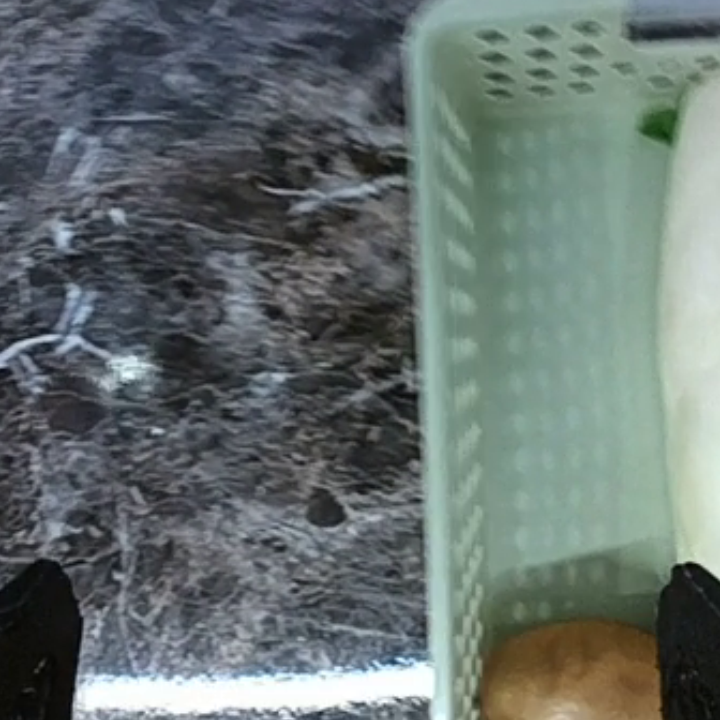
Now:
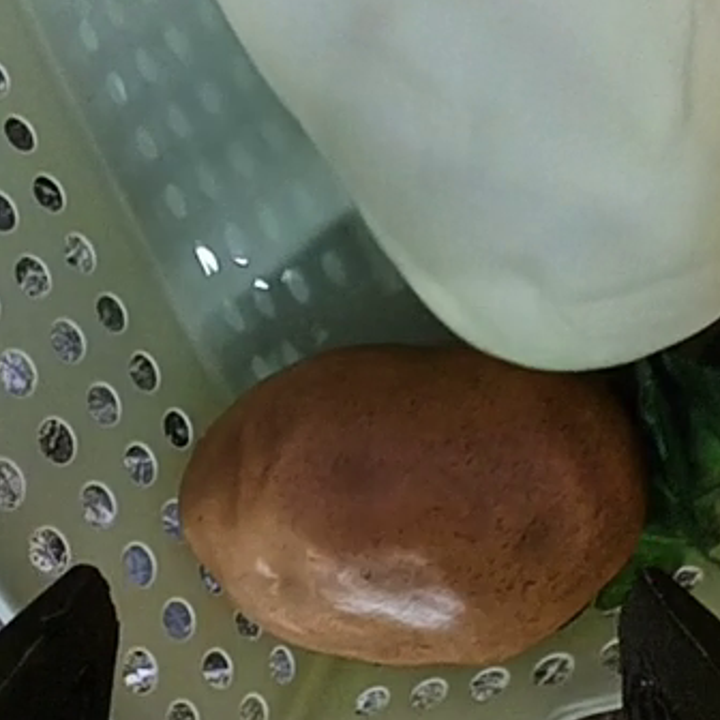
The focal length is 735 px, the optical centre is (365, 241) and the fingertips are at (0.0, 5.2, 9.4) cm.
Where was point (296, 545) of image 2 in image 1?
[585, 714]
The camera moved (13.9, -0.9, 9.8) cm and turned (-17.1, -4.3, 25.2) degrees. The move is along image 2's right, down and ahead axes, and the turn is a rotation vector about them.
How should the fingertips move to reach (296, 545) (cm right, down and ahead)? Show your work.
In image 1: (585, 714)
Lens distortion: too large to triangulate
Depth ≈ 11.4 cm
Right of the camera ≈ -1.1 cm
Down from the camera ≈ 5.0 cm
From the fingertips = (right, down, depth) - fingertips = (-1.1, 5.0, 11.4) - (0.0, 5.2, 9.4) = (-1.1, -0.2, 2.0) cm
Between the fingers? no
